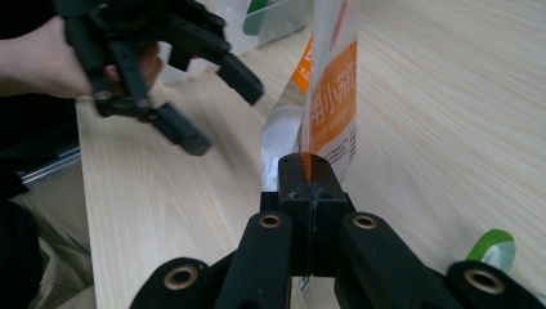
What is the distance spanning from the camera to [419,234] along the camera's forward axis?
199mm

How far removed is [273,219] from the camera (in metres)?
0.07

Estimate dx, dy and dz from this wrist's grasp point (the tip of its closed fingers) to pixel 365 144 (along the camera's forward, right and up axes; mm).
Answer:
(141, 75, 15)

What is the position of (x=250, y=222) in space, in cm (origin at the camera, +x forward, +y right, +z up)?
(7.1, -0.6, -1.7)

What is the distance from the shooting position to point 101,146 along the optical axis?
1.003 feet

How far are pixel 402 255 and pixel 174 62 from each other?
0.727 feet

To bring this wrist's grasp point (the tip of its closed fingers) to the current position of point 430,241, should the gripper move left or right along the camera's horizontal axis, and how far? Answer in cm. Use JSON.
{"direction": "right", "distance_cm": 10.2}

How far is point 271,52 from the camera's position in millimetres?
367

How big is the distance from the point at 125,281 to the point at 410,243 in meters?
0.21

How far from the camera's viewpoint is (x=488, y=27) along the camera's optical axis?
331mm

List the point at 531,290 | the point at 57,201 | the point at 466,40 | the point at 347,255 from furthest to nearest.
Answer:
1. the point at 57,201
2. the point at 466,40
3. the point at 531,290
4. the point at 347,255

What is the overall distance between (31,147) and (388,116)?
1372 millimetres

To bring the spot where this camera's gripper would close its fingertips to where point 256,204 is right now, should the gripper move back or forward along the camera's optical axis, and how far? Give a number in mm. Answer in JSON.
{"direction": "forward", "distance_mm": 121}

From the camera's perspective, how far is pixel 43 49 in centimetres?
22.2

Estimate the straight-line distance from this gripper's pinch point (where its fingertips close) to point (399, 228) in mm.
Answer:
133

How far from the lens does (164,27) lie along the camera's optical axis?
0.654 feet

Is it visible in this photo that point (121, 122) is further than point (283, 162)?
Yes

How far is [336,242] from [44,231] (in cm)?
42.2

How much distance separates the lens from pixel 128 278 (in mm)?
211

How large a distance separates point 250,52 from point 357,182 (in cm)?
23.6

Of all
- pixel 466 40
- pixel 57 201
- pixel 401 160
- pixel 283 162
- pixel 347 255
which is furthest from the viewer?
pixel 57 201

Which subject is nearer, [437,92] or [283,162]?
[283,162]

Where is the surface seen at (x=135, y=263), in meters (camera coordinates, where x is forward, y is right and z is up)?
(0.218, -0.107, -0.085)

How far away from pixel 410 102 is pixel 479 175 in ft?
0.31

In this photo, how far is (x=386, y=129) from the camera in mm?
261

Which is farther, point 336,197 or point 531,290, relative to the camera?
point 531,290

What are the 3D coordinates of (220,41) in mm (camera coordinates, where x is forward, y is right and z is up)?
(210, -39, 85)
